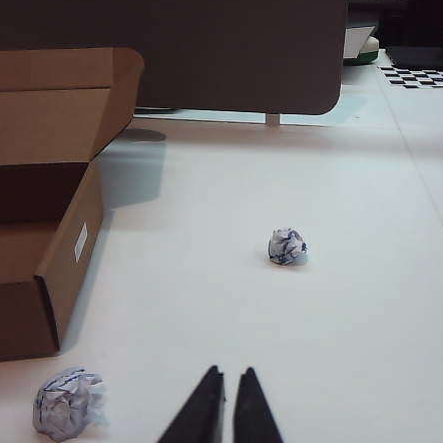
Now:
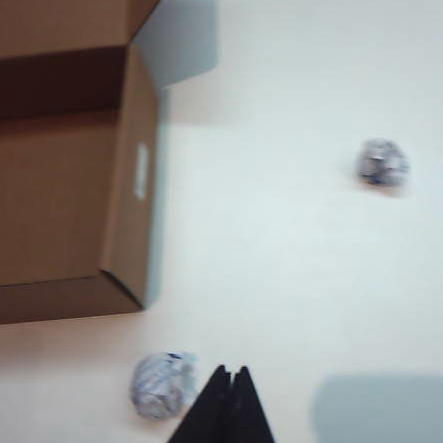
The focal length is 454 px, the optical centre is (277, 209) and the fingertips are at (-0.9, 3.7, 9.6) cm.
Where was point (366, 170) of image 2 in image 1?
[272, 251]
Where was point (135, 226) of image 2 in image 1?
[69, 273]
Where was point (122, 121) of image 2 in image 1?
[72, 202]
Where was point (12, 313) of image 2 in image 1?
out of view
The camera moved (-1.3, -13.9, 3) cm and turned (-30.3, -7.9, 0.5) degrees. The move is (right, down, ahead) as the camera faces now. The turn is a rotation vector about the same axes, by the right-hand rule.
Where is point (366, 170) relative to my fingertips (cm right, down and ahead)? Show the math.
In image 1: (272, 251)
Lens distortion: small
With the camera's turn undone = (272, 251) rotated by (30.3, 7.9, -0.5) degrees = (338, -4)
Disparity in y = -4 - 170 = -174 px
Pixels from centre = -4 - 209 = -213 px
Depth = (focal length * move down - pixels from centre * move ahead) / disparity = (454 * (-13.9) - (-213) * 3) / (-174) = (-6310.6 - (-639)) / (-174) = -5671.6 / (-174) = 32.6 cm
Right of the camera = (x - centre x) * depth / focal length = (366 - 277) * 32.6 / 454 = 6.4 cm
Down from the camera = (y - centre y) * depth / focal length = (170 - 209) * 32.6 / 454 = -2.8 cm
Offset = (right, down, depth) - fingertips = (6.4, -2.8, 32.6) - (-0.9, 3.7, 9.6) = (7.3, -6.5, 23.0) cm
Between the fingers? no
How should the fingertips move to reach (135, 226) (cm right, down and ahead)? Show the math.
In image 1: (69, 273)
Lens distortion: small
With the camera's turn undone = (69, 273) rotated by (30.3, 7.9, -0.5) degrees = (130, 28)
Disparity in y = 28 - 226 = -198 px
Pixels from centre = 28 - 209 = -181 px
Depth = (focal length * move down - pixels from centre * move ahead) / disparity = (454 * (-13.9) - (-181) * 3) / (-198) = (-6310.6 - (-543)) / (-198) = -5767.6 / (-198) = 29.1 cm
Right of the camera = (x - centre x) * depth / focal length = (135 - 277) * 29.1 / 454 = -9.1 cm
Down from the camera = (y - centre y) * depth / focal length = (226 - 209) * 29.1 / 454 = 1.1 cm
Offset = (right, down, depth) - fingertips = (-9.1, 1.1, 29.1) - (-0.9, 3.7, 9.6) = (-8.2, -2.6, 19.5) cm
Between the fingers? no
